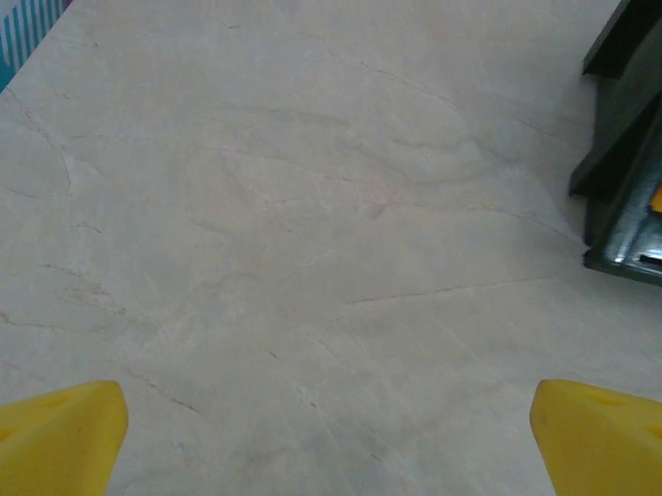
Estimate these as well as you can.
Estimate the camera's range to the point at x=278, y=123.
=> It's 240 mm away.
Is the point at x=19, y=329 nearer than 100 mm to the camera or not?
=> nope
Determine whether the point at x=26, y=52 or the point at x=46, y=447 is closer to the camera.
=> The point at x=46, y=447 is the nearer one.
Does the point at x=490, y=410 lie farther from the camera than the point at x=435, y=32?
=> nope
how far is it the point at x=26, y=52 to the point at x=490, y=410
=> About 373 mm.
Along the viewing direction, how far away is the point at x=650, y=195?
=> About 147 mm.
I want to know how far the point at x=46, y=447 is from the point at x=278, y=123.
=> That's roughly 204 mm.
